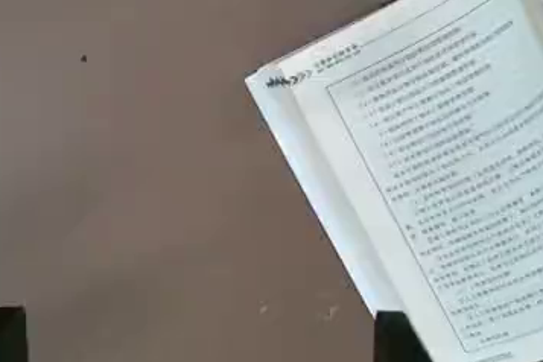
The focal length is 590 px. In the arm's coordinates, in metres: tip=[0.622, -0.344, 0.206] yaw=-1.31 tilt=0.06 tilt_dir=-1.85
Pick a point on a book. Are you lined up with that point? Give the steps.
Book: at (508, 165)
Spot straight below the gripper: (209, 156)
Offset right in the picture ≈ 0.168 m
Offset up in the picture ≈ 0.000 m
Picture right, in the arm's axes = (cos(yaw), sin(yaw)) = (cos(-1.31), sin(-1.31)) = (0.258, -0.966)
Picture up, in the arm's axes = (-sin(yaw), cos(yaw)) = (0.966, 0.258)
Move = offset right * picture right + offset up * picture up = 0.168 * (0.258, -0.966) + 0.000 * (0.966, 0.258) = (0.043, -0.162) m
Goal = tip + move = (0.622, -0.344) + (0.043, -0.162) = (0.665, -0.506) m
Distance to move = sqrt(0.043^2 + (-0.162)^2) = 0.168 m
Lined up (within 0.02 m)? 0.168 >= 0.02, so no
